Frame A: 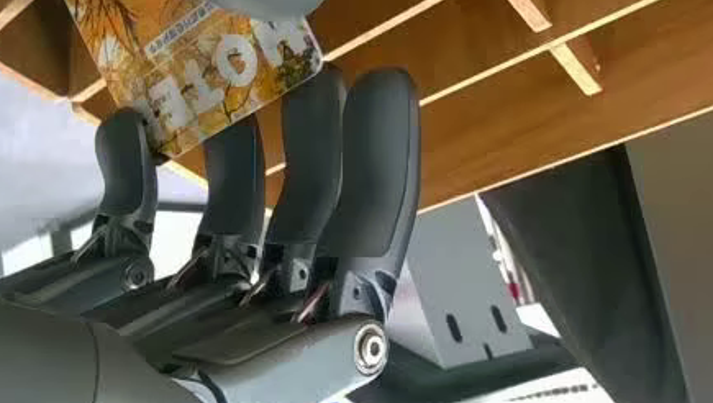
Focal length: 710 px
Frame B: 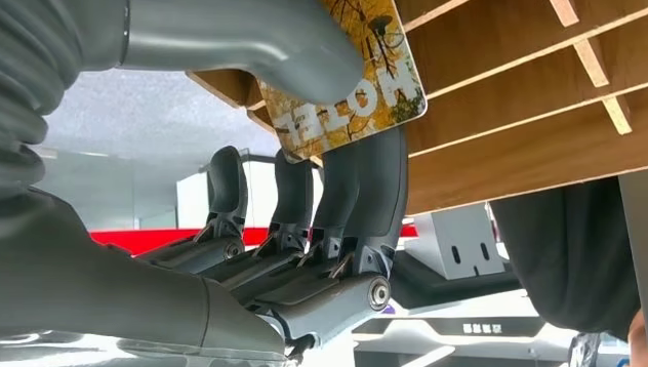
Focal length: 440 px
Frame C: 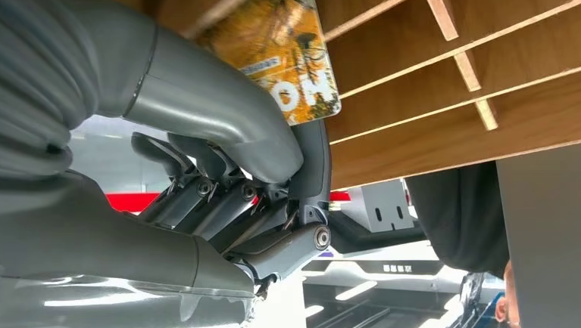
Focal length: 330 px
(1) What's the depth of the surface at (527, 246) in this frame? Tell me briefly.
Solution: Close to 6.9 inches.
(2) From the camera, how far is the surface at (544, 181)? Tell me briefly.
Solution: Approximately 6.9 inches.
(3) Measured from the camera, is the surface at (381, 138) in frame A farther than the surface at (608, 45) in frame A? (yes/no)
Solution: No.
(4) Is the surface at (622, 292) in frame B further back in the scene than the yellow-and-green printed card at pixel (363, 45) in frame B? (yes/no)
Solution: Yes.
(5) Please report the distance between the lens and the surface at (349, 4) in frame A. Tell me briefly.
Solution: It's roughly 5.6 inches from the lens.
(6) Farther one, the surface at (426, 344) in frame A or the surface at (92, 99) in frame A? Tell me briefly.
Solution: It would be the surface at (426, 344) in frame A.
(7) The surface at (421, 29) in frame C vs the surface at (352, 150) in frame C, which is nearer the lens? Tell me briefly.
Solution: The surface at (421, 29) in frame C is closer to the camera.
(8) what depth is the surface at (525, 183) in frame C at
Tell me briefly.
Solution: Close to 7.1 inches.
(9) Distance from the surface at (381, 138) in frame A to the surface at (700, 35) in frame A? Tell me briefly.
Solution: Around 2.8 inches.
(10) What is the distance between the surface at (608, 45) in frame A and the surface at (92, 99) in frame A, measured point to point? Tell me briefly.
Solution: approx 4.7 inches
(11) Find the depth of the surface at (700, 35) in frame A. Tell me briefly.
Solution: Depth: 5.9 inches.
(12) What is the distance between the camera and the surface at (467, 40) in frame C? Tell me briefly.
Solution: That's 3.7 inches.
